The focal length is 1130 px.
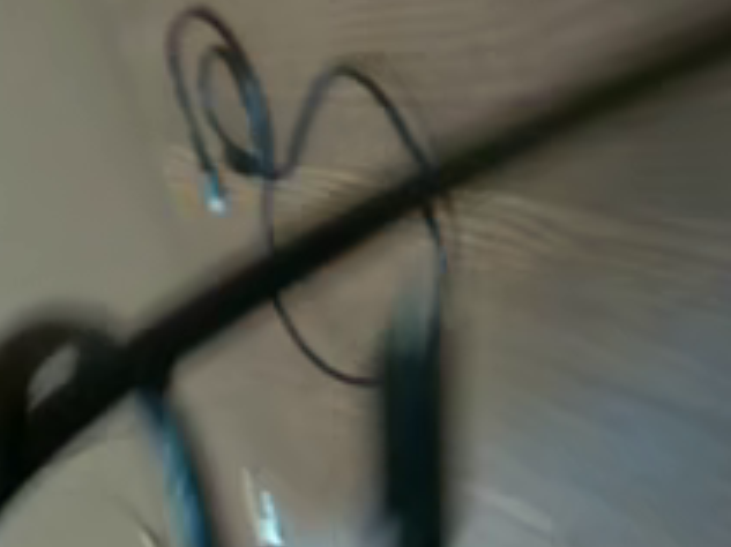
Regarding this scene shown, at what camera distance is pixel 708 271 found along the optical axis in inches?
15.39

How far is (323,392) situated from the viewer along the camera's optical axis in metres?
0.735

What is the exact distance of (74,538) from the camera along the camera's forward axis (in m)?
0.898

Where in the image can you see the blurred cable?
[628, 81]

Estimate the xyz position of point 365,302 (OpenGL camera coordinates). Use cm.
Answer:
(-0.3, -1.6, -62.5)

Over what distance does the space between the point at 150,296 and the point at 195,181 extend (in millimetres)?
147

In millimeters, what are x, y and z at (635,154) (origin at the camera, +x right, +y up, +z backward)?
(84, 39, -397)

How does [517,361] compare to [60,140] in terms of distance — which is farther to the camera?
[60,140]

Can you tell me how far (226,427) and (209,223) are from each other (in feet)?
0.737

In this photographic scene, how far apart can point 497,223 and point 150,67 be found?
1.288 feet

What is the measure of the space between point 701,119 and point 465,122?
0.125 m

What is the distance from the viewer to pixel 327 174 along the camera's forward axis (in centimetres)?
61.2

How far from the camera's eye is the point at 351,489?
0.766 m

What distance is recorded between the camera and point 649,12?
36.8cm

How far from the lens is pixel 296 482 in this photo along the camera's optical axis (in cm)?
86.0

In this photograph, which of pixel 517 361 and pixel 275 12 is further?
pixel 275 12

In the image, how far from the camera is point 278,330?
76.8 cm
